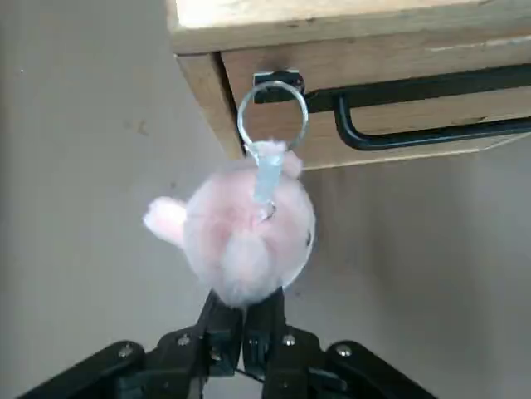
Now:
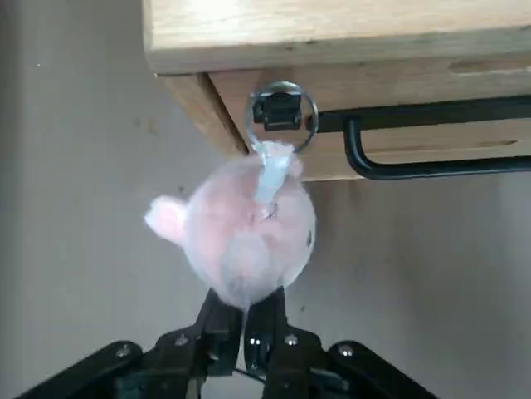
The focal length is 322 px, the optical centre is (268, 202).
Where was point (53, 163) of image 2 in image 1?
[46, 168]
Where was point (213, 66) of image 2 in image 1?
[226, 44]
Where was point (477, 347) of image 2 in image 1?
[465, 318]
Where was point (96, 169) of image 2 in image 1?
[90, 171]
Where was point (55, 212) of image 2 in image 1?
[50, 216]
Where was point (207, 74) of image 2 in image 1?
[219, 53]
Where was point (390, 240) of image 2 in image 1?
[379, 223]
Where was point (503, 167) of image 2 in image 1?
[476, 133]
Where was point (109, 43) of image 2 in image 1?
[97, 48]
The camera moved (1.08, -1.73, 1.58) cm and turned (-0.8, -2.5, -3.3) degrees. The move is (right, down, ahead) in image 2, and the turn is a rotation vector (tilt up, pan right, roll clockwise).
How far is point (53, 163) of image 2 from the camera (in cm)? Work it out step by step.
Match in image 1: (46, 168)
Lens distortion: small
Corrected for the turn = (46, 168) rotated by (0.8, 2.5, 3.3) degrees = (68, 152)
Shift in x = 68 - 53 = 15 px
Pixels from centre = 68 - 268 = -200 px
Depth = (focal length * move right - pixels from centre * move ahead) / shift = (322 * 1.08 - (-200) * 1.58) / 15 = (347.76 - (-316)) / 15 = 663.76 / 15 = 44.3 cm
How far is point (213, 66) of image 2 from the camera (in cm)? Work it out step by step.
Match in image 1: (226, 44)
Lens distortion: small
Corrected for the turn = (226, 44) rotated by (0.8, 2.5, 3.3) degrees = (249, 37)
Shift in x = 249 - 213 = 36 px
Pixels from centre = 249 - 268 = -19 px
Depth = (focal length * move right - pixels from centre * move ahead) / shift = (322 * 1.08 - (-19) * 1.58) / 36 = (347.76 - (-30.02)) / 36 = 377.78 / 36 = 10.5 cm
